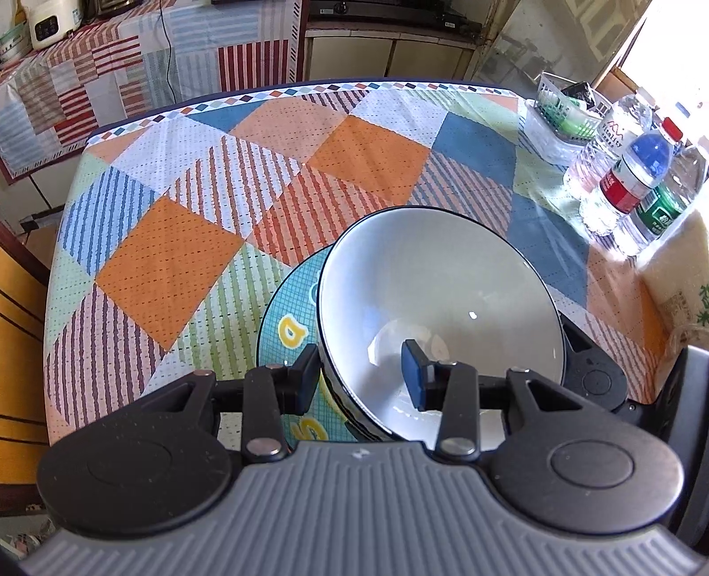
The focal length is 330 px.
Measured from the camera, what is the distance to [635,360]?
29.4 centimetres

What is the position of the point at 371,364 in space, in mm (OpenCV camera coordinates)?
(6, 43, 153)

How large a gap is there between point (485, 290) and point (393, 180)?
0.783 feet

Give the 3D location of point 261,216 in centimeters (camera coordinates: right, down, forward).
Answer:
(-9.9, -5.8, 32.3)

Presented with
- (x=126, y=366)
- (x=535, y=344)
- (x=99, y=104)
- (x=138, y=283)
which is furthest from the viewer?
(x=99, y=104)

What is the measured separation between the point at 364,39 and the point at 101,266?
1209 mm

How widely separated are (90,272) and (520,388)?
1.225 ft

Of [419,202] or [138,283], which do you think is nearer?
[138,283]

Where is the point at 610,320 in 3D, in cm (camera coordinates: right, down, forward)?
(31.1, 5.8, 31.9)

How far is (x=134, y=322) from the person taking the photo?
248mm

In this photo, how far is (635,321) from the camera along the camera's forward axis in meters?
0.323

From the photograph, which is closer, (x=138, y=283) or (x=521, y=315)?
(x=521, y=315)

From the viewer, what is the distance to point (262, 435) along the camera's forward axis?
0.207 ft

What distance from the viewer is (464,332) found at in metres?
0.169

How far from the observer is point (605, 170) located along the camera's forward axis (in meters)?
0.345

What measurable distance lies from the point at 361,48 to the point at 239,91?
88.3 centimetres

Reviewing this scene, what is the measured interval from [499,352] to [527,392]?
84 millimetres

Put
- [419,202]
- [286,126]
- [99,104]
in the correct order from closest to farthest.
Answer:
[419,202] < [286,126] < [99,104]

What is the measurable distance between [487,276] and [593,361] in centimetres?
8.5

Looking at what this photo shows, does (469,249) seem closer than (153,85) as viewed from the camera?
Yes

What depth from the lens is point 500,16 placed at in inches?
33.63

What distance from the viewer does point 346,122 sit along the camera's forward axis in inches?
16.60

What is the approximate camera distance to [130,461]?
46 millimetres
